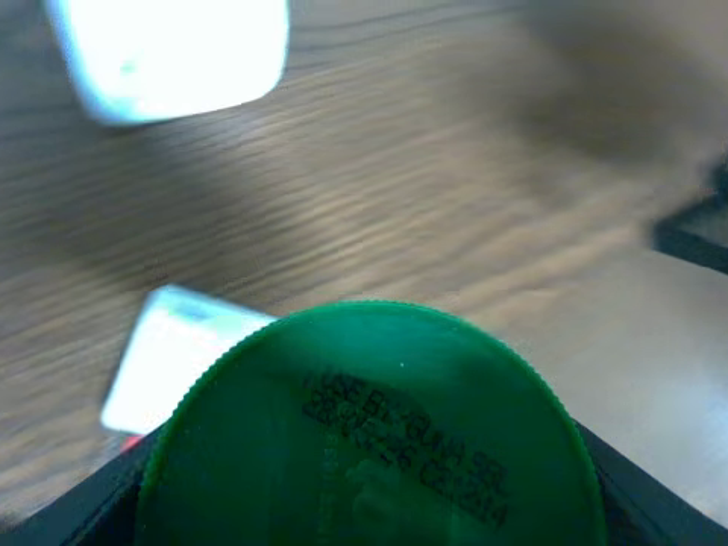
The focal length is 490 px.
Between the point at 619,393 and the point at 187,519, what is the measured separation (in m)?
0.310

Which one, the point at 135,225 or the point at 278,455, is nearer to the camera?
the point at 278,455

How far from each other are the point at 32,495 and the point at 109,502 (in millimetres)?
180

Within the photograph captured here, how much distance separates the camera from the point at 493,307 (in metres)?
0.296

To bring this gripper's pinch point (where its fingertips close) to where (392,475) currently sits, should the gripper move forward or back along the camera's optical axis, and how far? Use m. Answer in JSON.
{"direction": "back", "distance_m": 0.023}

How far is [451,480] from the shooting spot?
0.235 ft

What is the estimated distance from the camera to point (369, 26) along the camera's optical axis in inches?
12.52

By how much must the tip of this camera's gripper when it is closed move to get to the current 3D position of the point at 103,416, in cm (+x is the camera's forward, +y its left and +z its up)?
(11.6, 11.1, -2.8)

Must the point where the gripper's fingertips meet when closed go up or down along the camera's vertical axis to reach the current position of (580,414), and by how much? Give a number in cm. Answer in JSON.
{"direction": "down", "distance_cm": 5.2}

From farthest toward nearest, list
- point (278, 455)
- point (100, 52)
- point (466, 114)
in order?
point (466, 114), point (100, 52), point (278, 455)

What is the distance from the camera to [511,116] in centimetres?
34.0

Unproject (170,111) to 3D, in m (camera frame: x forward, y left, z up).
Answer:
(0.248, 0.097, 0.081)

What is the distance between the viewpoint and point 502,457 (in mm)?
72

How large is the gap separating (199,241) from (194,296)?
1.10 inches

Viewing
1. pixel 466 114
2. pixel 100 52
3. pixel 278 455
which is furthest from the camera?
pixel 466 114

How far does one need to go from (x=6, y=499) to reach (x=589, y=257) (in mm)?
340

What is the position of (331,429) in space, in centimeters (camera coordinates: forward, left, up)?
(7.4, 0.5, -2.3)

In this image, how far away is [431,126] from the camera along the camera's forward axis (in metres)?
0.314

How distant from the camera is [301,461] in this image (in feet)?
0.237

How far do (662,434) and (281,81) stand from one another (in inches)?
12.75

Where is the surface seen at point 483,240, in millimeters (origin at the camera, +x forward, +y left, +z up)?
(305, -74, 20)

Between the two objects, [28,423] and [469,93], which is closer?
[28,423]

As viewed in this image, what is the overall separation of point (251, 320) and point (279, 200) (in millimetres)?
67

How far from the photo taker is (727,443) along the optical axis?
33.0 cm

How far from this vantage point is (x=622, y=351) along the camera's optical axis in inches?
12.62

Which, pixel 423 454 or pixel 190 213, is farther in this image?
pixel 190 213

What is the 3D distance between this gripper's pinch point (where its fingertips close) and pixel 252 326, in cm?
15.8
